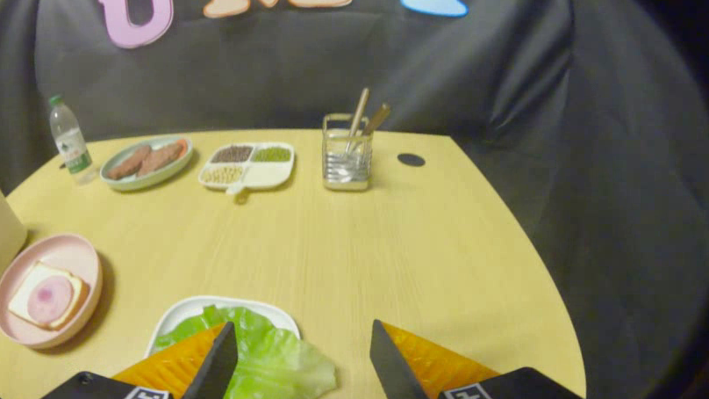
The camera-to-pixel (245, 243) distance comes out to 335 mm.
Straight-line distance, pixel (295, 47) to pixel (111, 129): 649 mm.
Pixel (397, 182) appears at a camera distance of 494 mm.
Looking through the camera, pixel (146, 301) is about 234 mm away.
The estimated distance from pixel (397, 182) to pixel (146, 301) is 426 mm.
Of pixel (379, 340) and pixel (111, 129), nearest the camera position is pixel (379, 340).
